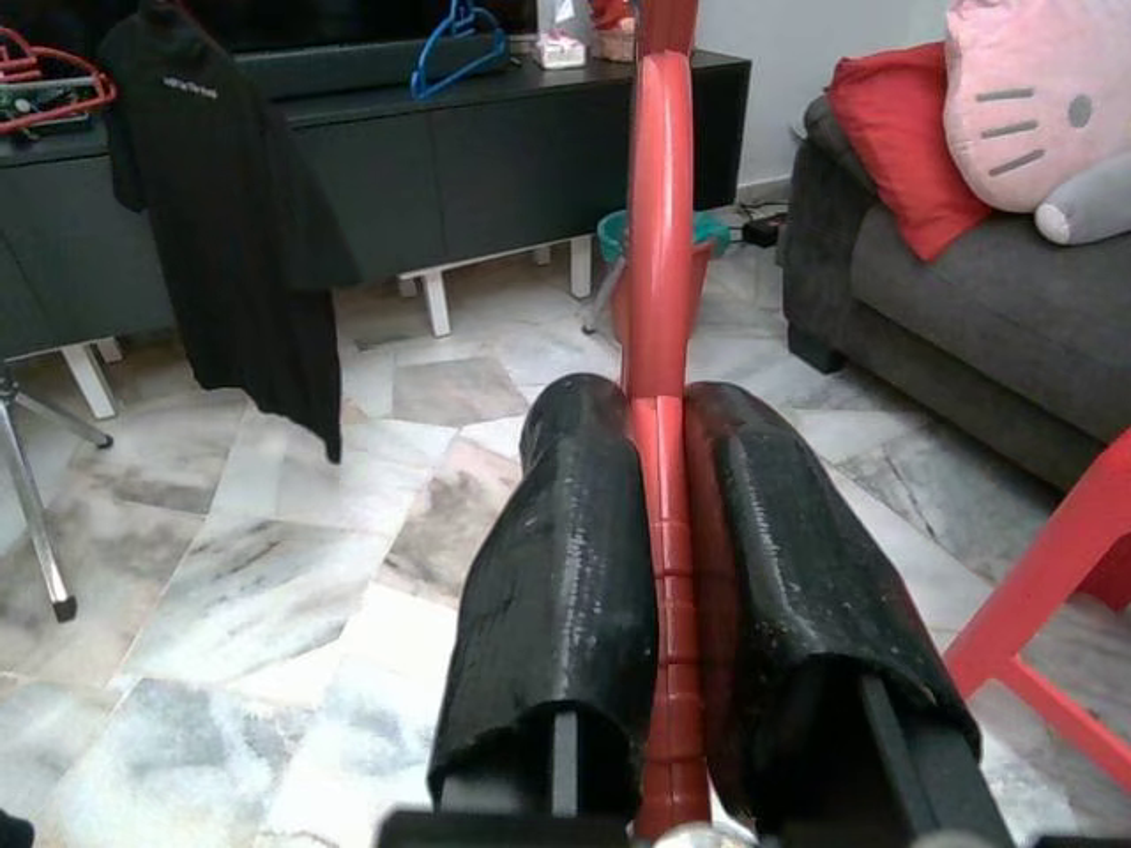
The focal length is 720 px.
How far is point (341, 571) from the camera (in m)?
1.08
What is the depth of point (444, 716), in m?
0.06
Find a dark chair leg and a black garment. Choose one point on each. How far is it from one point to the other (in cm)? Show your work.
Dark chair leg: pixel (806, 348), depth ~ 141.5 cm
Black garment: pixel (253, 251), depth ~ 103.2 cm
Offset across the image ~ 93.5 cm
Depth offset = 141.5 - 103.2 = 38.3 cm
Total distance = sqrt(offset across the image**2 + depth offset**2) = sqrt(93.5**2 + 38.3**2) = 101.0 cm
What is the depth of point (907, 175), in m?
1.08
